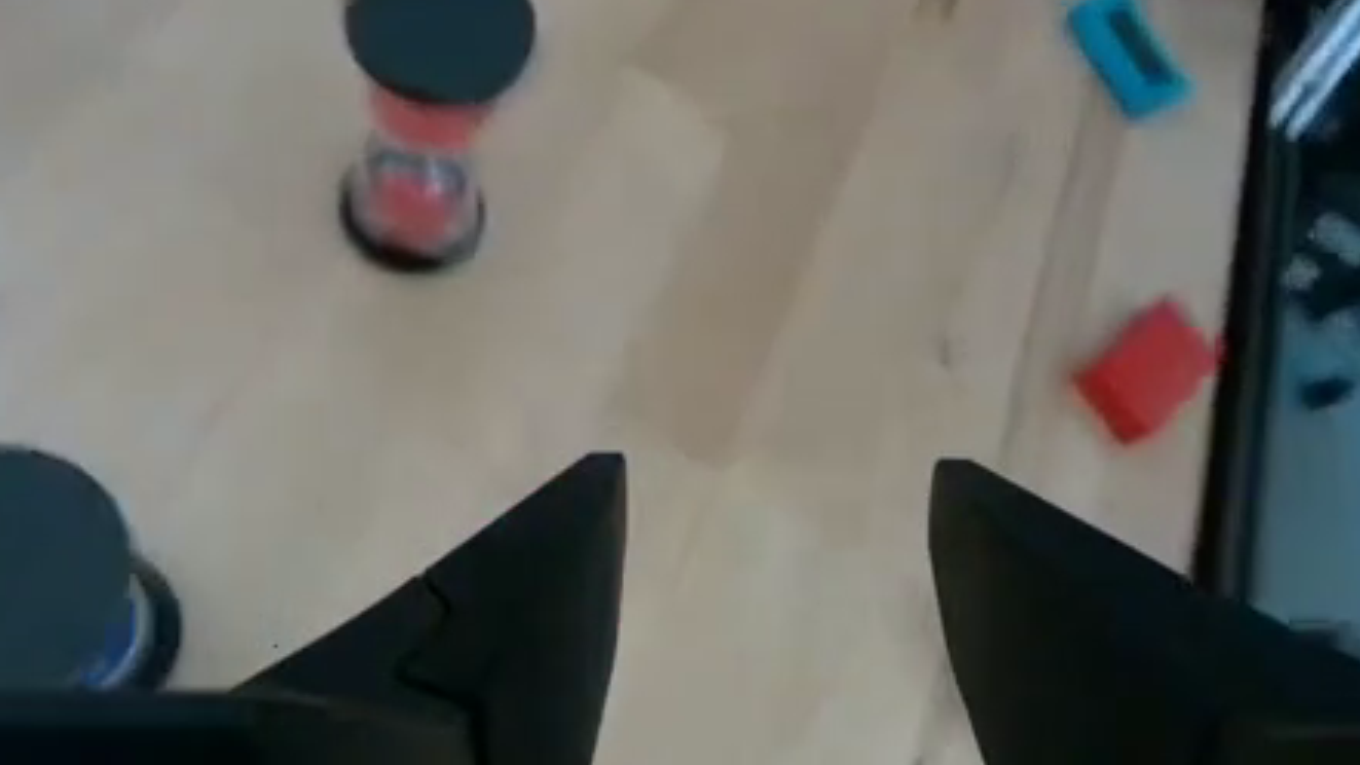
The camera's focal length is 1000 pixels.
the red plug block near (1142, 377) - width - 3.6 cm
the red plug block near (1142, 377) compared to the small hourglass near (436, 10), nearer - The small hourglass
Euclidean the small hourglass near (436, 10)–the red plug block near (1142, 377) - 30.3 cm
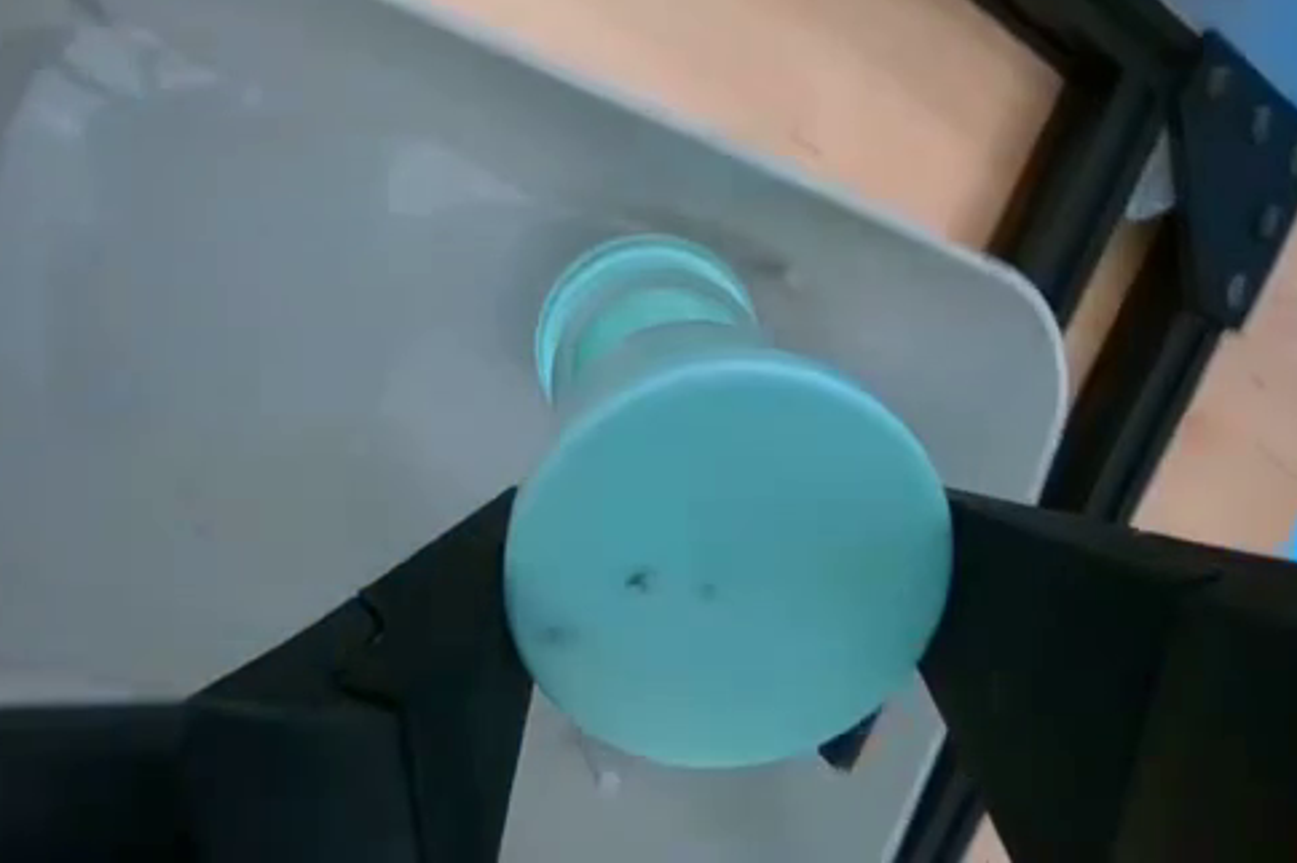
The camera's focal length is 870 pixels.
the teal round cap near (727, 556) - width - 4.4 cm
